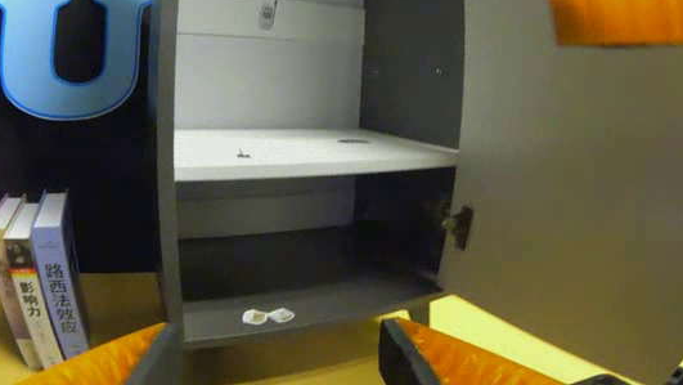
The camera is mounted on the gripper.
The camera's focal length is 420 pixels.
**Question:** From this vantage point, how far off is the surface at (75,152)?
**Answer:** Approximately 0.650 m.

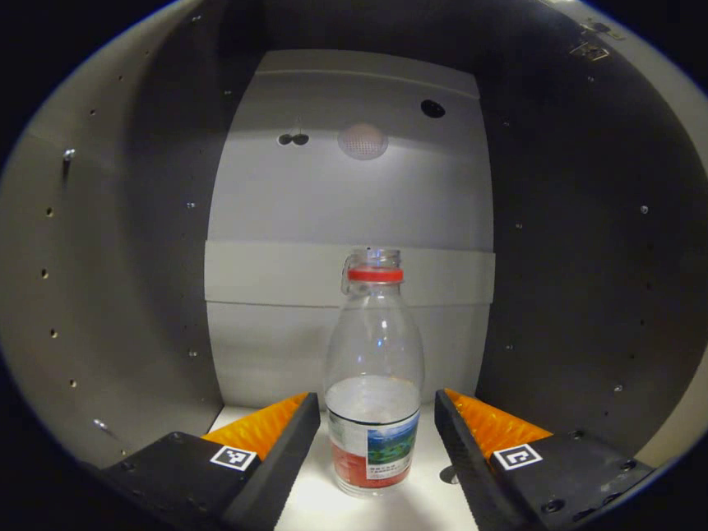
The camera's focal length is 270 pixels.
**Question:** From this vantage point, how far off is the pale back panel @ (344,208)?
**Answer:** Approximately 0.291 m.

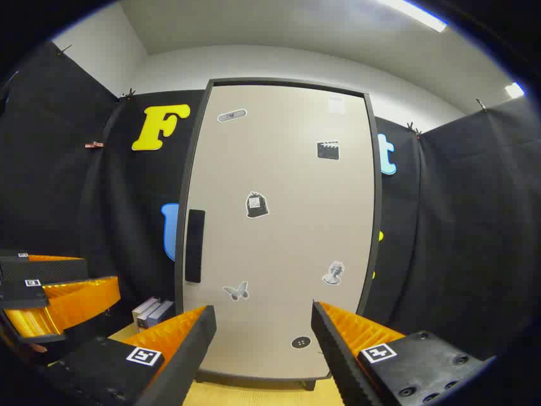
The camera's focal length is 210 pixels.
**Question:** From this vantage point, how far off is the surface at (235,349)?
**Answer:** Approximately 0.328 m.

